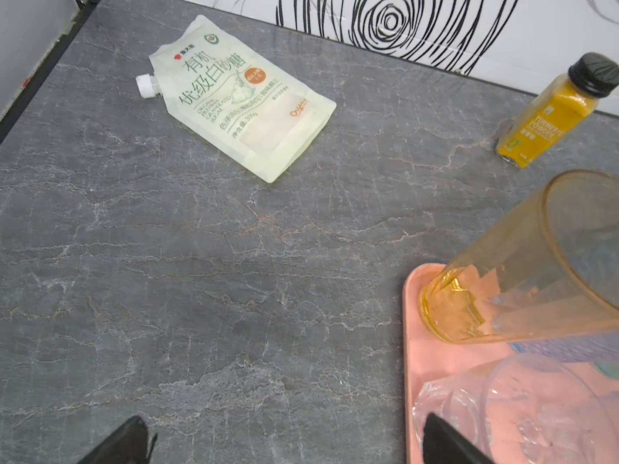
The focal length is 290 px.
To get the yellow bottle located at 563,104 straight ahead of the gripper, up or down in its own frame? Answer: Shift up.
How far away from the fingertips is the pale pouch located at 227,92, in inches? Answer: roughly 13.2 in
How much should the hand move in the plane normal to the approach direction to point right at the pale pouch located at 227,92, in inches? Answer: It's 2.5 in to the left and 4.0 in up.
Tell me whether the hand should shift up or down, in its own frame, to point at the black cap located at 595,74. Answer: In the tool frame, pointing straight at the black cap located at 595,74 requires the gripper to move up.
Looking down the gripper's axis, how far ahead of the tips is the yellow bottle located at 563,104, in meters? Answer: Still 0.269 m.
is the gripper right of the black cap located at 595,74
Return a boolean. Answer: false
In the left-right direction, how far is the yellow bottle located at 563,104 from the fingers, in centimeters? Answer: Roughly 28.6 cm to the right.
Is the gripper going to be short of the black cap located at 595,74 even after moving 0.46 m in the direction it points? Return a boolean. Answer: false
